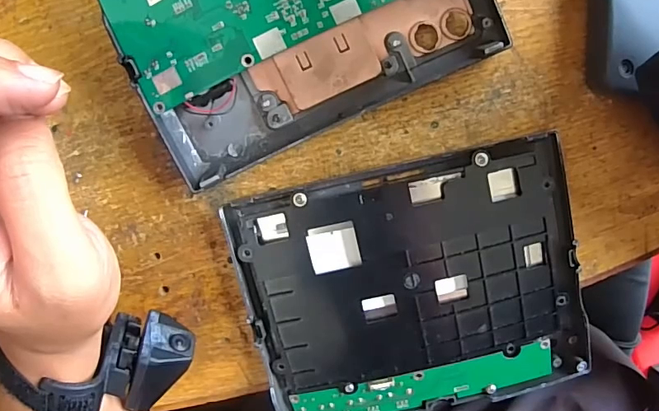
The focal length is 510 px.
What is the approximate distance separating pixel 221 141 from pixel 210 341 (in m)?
0.122

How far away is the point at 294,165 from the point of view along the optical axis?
11.00 inches

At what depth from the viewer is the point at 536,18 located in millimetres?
259

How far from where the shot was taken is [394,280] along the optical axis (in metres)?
0.277

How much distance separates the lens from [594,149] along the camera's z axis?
27.1cm

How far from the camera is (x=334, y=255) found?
0.278 meters

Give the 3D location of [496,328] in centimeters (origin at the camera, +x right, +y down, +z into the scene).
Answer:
(9.6, 7.3, 27.9)

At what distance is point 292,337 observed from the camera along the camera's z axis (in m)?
0.287

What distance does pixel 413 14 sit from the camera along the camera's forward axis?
0.255 m

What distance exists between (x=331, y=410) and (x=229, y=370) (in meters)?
0.067

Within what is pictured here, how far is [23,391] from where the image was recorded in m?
0.196

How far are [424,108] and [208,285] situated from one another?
161mm

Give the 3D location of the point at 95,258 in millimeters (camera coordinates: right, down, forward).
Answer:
(-77, 18, 154)

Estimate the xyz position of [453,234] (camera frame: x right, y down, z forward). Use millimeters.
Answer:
(67, 16, 270)

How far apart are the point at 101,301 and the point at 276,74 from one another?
15.1cm

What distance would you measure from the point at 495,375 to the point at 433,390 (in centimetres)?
3.8

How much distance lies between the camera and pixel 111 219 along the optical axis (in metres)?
0.290

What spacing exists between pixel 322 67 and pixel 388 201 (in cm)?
7.9
